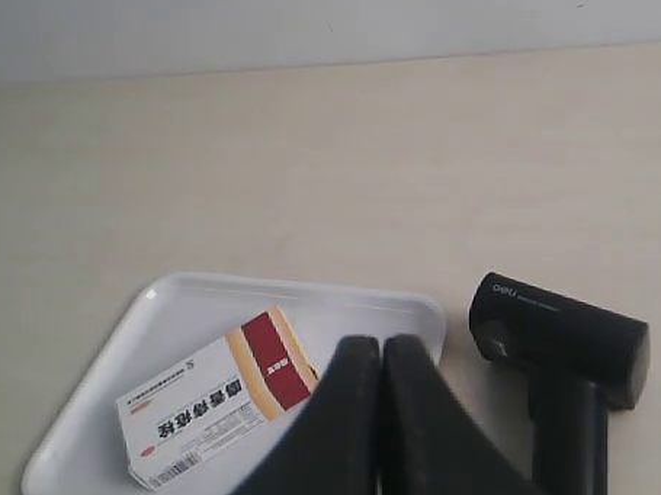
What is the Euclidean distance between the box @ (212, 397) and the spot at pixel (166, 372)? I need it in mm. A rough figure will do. Measured point to point, the box @ (212, 397) and the spot at pixel (166, 372) are 43 millimeters apart.
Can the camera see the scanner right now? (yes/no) yes
